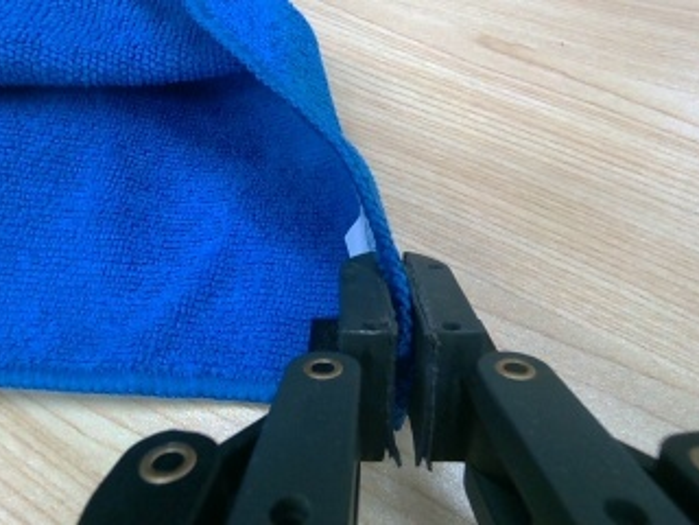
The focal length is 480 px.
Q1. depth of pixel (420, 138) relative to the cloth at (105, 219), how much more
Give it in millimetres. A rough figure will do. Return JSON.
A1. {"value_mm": 28}

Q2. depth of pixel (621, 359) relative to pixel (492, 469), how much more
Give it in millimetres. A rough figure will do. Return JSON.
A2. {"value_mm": 49}

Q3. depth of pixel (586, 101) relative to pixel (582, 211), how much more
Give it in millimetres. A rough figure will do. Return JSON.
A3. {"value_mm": 21}

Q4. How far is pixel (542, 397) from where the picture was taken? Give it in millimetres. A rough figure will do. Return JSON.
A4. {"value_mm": 63}

